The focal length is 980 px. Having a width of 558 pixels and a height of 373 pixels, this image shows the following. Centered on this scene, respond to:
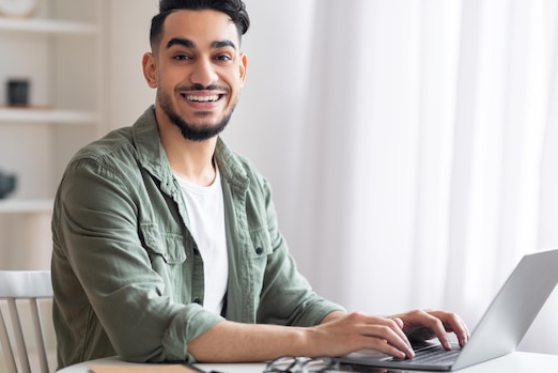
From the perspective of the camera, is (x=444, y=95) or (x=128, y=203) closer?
(x=128, y=203)

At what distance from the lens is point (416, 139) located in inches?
127

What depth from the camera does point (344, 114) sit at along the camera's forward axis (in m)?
3.43

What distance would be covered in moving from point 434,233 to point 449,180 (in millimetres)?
176

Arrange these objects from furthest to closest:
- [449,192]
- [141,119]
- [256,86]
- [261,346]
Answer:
[256,86] → [449,192] → [141,119] → [261,346]

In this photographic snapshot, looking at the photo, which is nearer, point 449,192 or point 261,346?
point 261,346

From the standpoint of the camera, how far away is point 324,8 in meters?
3.53

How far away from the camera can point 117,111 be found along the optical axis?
394 centimetres

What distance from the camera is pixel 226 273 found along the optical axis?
2.16 m

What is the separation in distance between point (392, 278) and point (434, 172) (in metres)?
0.41

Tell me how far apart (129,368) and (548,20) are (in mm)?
1678

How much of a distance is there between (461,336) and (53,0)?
2.79 meters

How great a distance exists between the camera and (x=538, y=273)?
1.71 metres

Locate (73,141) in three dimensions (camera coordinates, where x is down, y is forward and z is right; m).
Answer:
(-0.19, 4.06, -0.86)

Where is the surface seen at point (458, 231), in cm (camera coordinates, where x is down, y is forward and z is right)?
(14, 298, 54)

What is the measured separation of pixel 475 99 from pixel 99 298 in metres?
1.54

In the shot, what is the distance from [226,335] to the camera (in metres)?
1.71

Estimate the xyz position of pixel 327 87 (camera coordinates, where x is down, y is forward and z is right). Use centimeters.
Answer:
(-35, 350, 17)

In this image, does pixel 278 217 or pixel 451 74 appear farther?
pixel 278 217

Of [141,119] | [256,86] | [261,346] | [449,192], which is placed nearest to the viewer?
[261,346]

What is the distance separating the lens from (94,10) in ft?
13.2

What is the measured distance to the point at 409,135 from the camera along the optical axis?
326 cm

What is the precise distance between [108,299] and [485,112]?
5.02 ft
